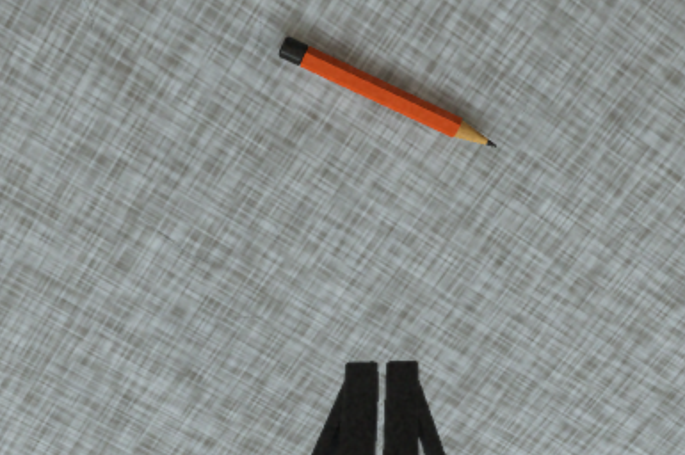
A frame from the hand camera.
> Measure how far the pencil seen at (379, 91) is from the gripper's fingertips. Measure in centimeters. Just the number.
23.5
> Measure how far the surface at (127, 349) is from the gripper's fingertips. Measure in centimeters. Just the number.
31.2
